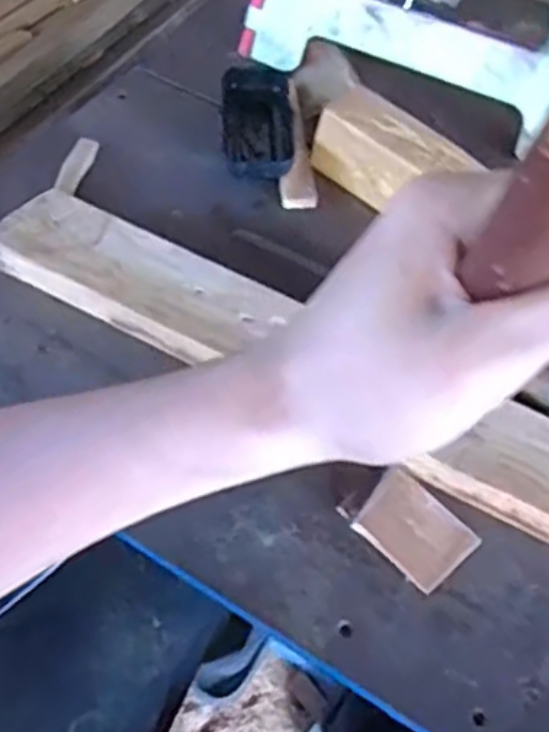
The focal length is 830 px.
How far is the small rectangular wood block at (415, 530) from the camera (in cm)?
42.8
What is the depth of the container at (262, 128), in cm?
62.1
